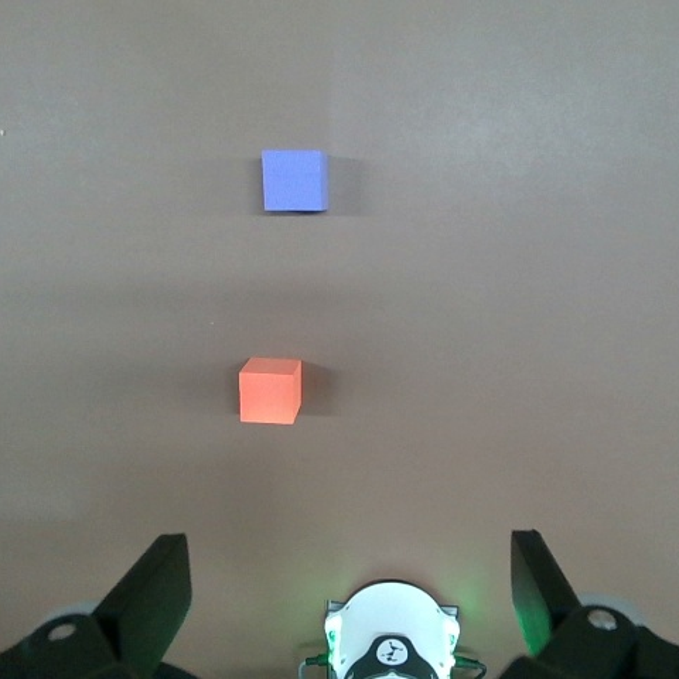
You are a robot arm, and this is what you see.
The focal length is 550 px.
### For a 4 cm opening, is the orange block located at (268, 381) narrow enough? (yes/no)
no

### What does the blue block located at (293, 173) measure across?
approximately 6.5 cm

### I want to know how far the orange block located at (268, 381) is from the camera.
approximately 62.5 cm

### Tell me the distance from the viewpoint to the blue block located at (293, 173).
approximately 55.8 cm

